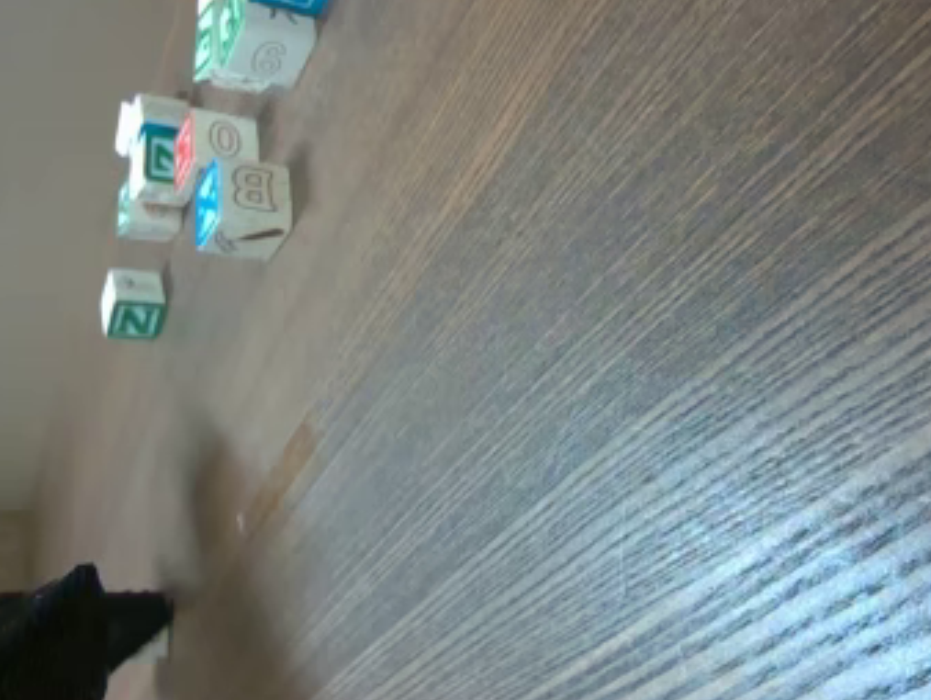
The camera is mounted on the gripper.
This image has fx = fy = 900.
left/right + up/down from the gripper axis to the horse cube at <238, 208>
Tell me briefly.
The gripper should go 11.9 centimeters left and 4.1 centimeters down.
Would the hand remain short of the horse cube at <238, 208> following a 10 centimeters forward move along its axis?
yes
